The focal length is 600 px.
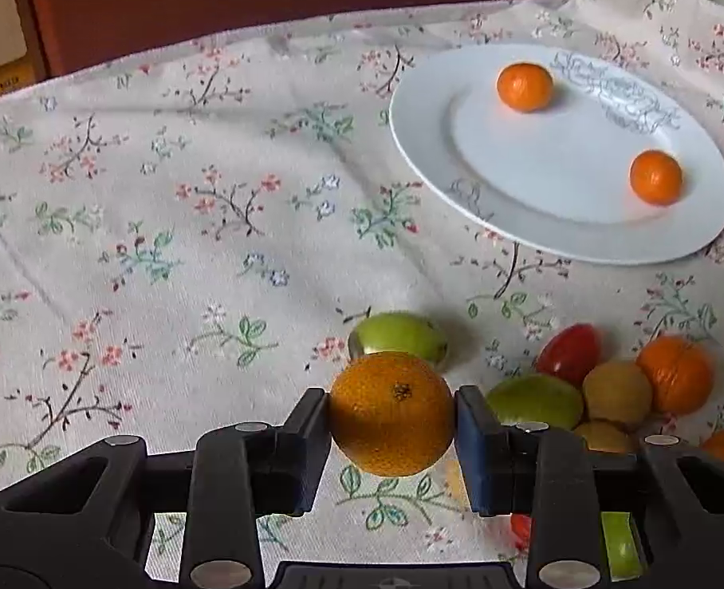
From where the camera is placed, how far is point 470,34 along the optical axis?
0.414m

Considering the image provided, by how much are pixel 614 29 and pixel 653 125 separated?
0.153 metres

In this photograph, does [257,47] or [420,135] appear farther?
[257,47]

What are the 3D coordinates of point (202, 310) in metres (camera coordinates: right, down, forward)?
(-0.067, 0.007, 0.245)

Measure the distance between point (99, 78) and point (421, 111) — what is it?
0.692ft

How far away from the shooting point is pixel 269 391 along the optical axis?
8.75 inches

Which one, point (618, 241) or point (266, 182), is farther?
point (266, 182)

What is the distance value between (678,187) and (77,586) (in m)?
0.313

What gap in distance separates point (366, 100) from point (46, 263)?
0.676 feet

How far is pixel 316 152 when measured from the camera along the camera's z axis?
307 millimetres

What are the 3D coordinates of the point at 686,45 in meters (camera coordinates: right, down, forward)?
(0.248, -0.189, 0.379)

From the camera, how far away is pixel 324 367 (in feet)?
0.755

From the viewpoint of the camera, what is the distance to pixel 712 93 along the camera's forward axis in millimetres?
380

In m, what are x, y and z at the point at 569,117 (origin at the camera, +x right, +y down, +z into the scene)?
(0.128, -0.109, 0.341)

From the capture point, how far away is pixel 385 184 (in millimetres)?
299

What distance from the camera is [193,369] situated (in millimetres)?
227

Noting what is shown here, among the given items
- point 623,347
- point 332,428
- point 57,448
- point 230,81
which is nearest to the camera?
point 332,428

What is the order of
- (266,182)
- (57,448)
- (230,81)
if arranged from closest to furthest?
(57,448), (266,182), (230,81)

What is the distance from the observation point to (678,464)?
83mm

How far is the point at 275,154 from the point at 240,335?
0.113 metres

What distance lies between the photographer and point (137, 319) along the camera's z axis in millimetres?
241

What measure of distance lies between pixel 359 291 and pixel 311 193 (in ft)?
0.219

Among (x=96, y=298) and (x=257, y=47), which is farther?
(x=257, y=47)
